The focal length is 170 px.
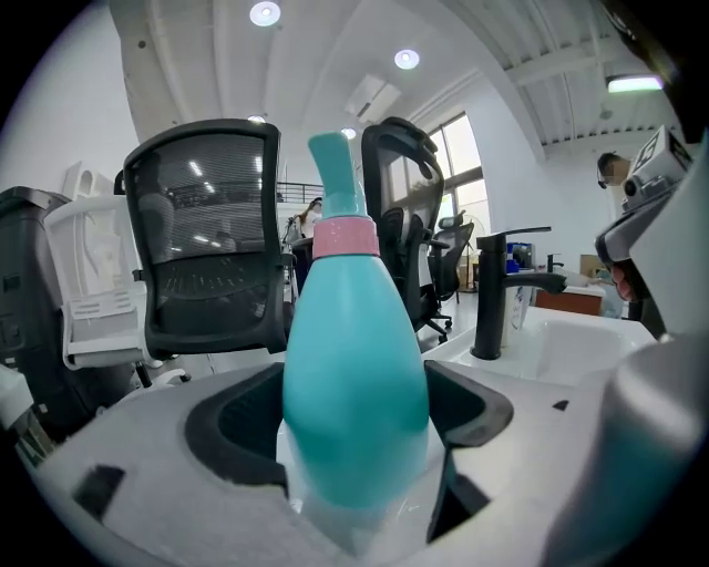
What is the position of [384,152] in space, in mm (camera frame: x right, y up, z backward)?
(93, 404, -434)

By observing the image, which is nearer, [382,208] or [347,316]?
[347,316]

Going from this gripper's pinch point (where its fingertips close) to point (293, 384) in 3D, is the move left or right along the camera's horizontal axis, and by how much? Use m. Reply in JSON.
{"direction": "left", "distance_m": 0.041}

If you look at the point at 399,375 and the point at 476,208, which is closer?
the point at 399,375

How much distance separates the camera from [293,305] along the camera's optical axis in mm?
772

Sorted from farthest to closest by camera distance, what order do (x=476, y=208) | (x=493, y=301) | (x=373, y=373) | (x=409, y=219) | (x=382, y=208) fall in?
(x=476, y=208) → (x=409, y=219) → (x=382, y=208) → (x=493, y=301) → (x=373, y=373)

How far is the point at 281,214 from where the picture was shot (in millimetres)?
4964

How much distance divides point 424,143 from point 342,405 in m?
0.748

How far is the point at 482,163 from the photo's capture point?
2523 mm

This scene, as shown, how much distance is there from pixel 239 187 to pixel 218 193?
0.056 metres

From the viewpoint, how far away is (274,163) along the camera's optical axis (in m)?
0.331

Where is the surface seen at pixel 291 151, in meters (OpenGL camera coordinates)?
(-2.079, 4.377, -4.487)

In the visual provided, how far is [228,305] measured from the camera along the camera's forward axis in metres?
0.408

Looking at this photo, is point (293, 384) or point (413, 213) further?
point (413, 213)

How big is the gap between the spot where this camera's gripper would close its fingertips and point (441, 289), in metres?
1.199

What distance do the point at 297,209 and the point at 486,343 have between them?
19.583 feet

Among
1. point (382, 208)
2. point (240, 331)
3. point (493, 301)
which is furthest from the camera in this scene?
point (382, 208)

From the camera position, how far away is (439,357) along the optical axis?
0.723ft

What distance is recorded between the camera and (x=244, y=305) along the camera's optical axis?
0.423 m

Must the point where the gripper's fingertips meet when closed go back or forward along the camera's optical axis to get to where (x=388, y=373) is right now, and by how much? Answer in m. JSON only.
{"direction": "back", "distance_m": 0.038}

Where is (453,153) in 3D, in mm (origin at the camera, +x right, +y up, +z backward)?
(2570, 3380, -3312)

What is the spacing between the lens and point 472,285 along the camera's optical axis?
286.5 centimetres

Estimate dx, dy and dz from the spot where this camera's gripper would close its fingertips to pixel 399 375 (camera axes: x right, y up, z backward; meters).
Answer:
(0.014, 0.008, 0.036)

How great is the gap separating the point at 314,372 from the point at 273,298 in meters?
0.422

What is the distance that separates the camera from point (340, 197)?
94 millimetres

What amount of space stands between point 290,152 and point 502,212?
20.107 ft

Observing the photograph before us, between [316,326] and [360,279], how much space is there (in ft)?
0.107
